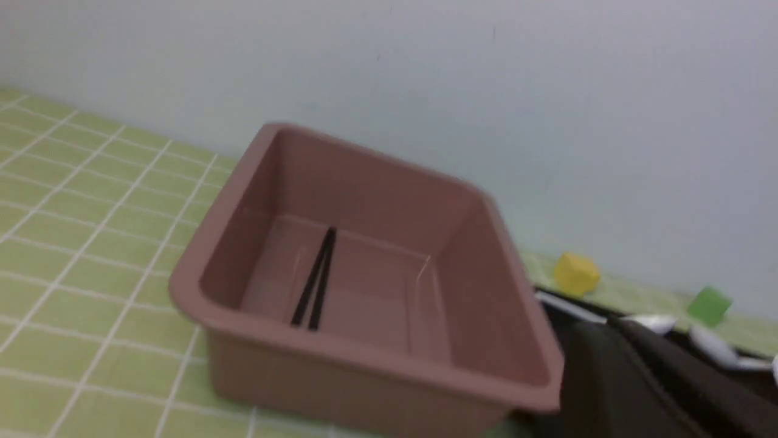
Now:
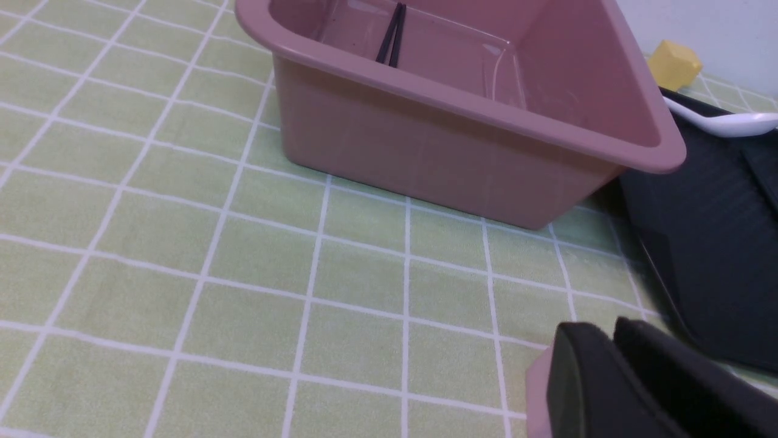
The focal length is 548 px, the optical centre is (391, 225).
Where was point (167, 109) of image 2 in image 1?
[101, 351]
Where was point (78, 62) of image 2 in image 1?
[19, 308]
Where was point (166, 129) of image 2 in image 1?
[98, 371]
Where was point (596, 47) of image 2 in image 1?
[497, 277]
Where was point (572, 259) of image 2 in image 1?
out of view
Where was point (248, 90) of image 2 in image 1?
[180, 326]
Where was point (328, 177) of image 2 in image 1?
[254, 409]
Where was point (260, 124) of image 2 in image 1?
[190, 359]
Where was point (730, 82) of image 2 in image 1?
[630, 281]
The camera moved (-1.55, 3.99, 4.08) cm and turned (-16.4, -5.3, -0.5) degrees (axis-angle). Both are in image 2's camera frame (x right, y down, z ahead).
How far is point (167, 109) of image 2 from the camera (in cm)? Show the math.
Same point in image 1: (101, 351)
Lens distortion: small
Without the rotation = (101, 351) rotated by (16.4, 5.3, 0.5) degrees = (168, 188)
Shift in y = 188 - 109 = 79 px
Pixels from centre = 188 - 225 = -37 px
Depth = (focal length * move down - pixels from centre * move ahead) / shift = (548 * 3.99 - (-37) * 4.08) / 79 = (2186.52 - (-150.96)) / 79 = 2337.48 / 79 = 29.6 cm
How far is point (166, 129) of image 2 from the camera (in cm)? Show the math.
Same point in image 1: (98, 371)
Lens distortion: small
Without the rotation = (98, 371) rotated by (16.4, 5.3, 0.5) degrees = (168, 206)
Shift in y = 206 - 129 = 77 px
Pixels from centre = 206 - 225 = -19 px
Depth = (focal length * move down - pixels from centre * move ahead) / shift = (548 * 3.99 - (-19) * 4.08) / 77 = (2186.52 - (-77.52)) / 77 = 2264.04 / 77 = 29.4 cm
